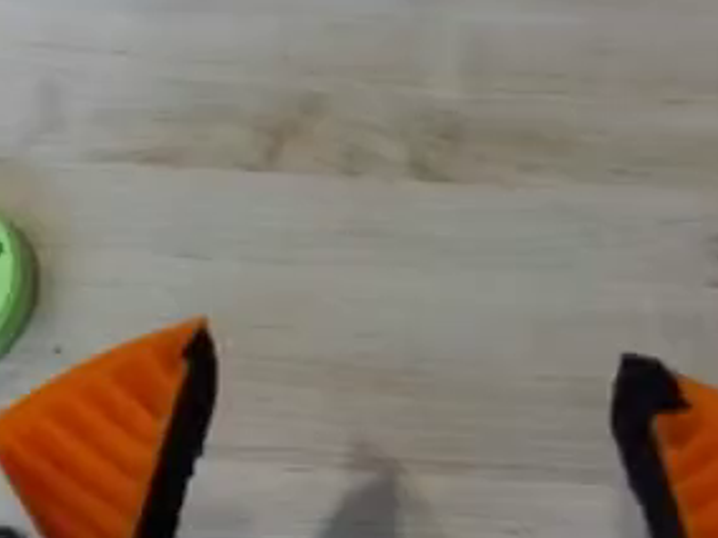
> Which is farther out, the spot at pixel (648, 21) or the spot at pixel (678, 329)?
The spot at pixel (648, 21) is farther.
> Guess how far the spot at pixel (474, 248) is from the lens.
418 millimetres from the camera.
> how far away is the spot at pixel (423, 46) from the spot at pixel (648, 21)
It's about 114 millimetres.
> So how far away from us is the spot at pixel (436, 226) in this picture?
About 424 millimetres from the camera.
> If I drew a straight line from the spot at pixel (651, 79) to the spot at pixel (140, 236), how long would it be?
It's about 255 millimetres.
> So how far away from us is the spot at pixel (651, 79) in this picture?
The camera is 450 millimetres from the spot at pixel (651, 79).
